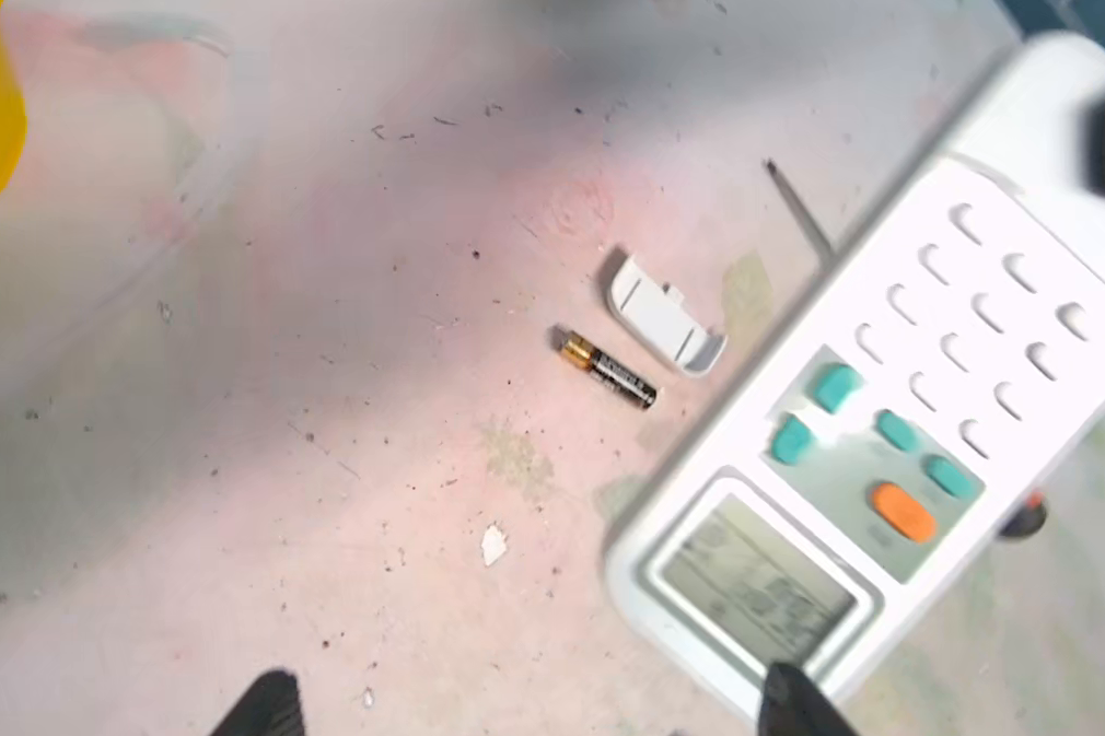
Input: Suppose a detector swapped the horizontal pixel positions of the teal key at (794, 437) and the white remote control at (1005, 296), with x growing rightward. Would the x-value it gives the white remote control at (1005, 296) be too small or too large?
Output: too small
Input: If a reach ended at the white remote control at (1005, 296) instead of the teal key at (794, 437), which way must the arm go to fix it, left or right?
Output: left
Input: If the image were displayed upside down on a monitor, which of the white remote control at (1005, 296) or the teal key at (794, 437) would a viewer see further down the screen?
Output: the white remote control
